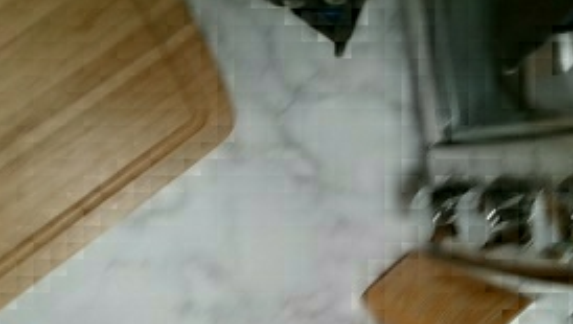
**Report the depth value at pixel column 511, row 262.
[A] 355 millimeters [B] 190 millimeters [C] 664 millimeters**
A

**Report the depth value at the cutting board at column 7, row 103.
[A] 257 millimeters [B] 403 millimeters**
B

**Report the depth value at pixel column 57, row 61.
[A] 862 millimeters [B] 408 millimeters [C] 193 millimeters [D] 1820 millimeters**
B

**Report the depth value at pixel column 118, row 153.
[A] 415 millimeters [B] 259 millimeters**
A

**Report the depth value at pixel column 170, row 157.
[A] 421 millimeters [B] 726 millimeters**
A

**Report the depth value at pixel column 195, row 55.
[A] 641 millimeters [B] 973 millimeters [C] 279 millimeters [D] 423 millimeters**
D

